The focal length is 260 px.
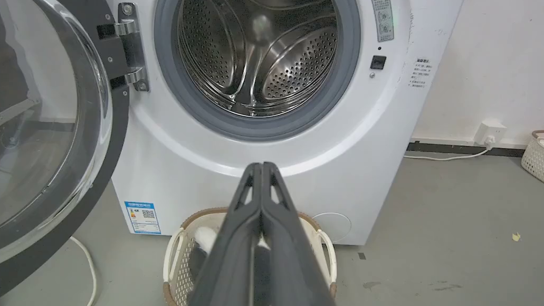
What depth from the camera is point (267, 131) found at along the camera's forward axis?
509 mm

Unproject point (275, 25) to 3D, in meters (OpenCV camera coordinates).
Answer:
(0.010, -0.364, 0.733)

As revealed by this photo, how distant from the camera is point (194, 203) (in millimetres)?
584

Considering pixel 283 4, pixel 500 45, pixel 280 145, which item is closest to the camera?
pixel 280 145

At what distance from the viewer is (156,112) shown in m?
0.48

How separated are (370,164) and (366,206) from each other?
120 mm

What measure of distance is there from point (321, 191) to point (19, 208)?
493 mm

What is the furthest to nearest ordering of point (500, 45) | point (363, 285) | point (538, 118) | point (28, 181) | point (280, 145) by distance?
point (538, 118), point (500, 45), point (363, 285), point (280, 145), point (28, 181)

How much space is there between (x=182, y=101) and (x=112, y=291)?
449 millimetres

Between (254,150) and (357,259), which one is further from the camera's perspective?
(357,259)

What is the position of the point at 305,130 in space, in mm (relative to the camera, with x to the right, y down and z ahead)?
(64, -44, 507)

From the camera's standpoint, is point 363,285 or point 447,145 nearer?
point 363,285

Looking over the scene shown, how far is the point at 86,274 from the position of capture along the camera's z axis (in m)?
0.57

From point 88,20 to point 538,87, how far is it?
4.784ft

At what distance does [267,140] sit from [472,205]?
800 millimetres

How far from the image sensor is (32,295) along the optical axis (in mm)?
524

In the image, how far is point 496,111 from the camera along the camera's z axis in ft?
3.41

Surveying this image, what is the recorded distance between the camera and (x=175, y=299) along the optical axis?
43.7cm

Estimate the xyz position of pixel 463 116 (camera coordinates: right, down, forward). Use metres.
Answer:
(0.786, -0.149, 1.052)

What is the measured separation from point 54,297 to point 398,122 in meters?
0.79

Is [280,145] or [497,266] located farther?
[497,266]

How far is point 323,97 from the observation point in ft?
1.54

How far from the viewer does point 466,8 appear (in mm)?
838
